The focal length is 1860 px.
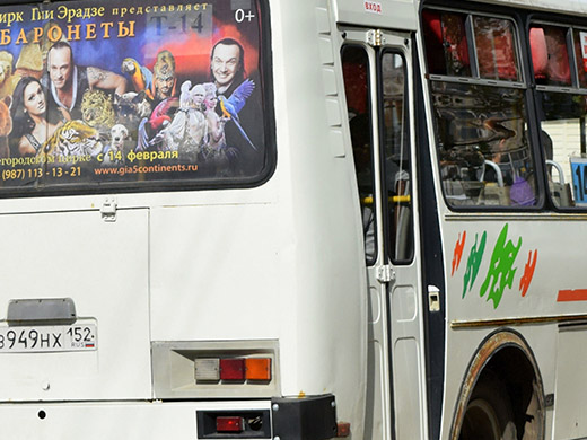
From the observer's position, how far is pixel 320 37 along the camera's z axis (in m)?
7.63

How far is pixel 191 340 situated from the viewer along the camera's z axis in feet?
24.3

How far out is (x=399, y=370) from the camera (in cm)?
785

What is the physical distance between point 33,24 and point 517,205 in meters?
2.49

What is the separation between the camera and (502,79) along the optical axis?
8923 millimetres

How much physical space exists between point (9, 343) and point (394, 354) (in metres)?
1.60

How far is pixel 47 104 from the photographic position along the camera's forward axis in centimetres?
781

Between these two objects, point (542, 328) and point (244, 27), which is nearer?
point (244, 27)

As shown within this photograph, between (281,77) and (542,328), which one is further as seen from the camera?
(542,328)

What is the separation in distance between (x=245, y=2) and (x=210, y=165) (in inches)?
26.8

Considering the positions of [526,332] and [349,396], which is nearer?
[349,396]

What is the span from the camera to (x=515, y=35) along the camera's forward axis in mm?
9091

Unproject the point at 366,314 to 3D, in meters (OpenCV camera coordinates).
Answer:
(0.30, 0.38, 7.60)

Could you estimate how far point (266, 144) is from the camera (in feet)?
24.4

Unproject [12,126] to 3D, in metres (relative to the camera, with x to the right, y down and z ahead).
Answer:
(-1.18, -0.39, 7.85)

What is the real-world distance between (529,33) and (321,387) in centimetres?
270

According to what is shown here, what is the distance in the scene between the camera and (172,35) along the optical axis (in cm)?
764

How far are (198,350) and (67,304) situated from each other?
2.02 ft

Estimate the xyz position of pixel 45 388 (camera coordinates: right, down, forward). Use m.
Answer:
(-1.01, 0.69, 7.63)

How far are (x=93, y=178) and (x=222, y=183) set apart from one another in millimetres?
584

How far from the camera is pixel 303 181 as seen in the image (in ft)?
24.2
